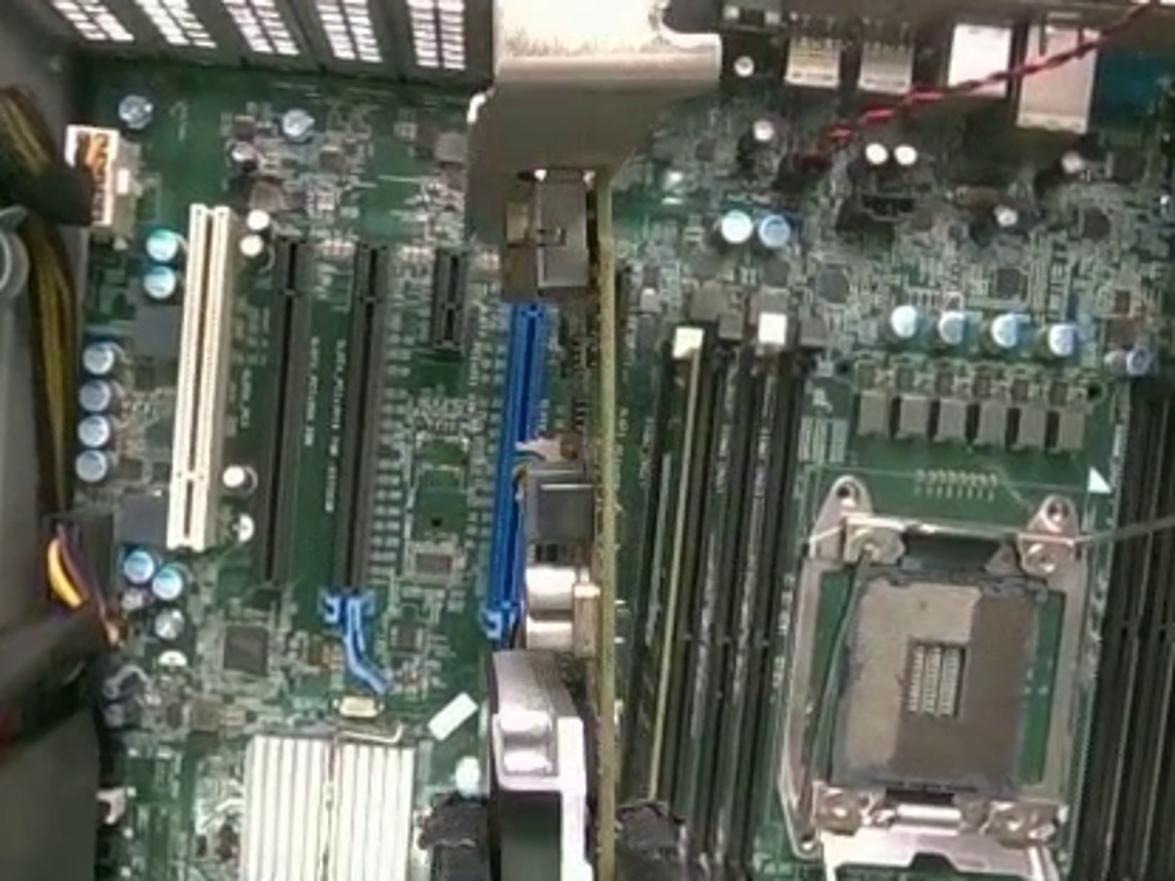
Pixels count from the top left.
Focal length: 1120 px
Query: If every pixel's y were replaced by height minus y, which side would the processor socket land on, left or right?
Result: Right
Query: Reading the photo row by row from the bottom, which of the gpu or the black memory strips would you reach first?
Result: The gpu
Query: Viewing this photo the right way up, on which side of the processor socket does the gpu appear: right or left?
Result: Left
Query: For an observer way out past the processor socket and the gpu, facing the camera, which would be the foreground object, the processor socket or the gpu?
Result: The processor socket
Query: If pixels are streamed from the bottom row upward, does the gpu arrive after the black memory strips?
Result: No
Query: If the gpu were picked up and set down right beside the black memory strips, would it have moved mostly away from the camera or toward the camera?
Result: Away from the camera
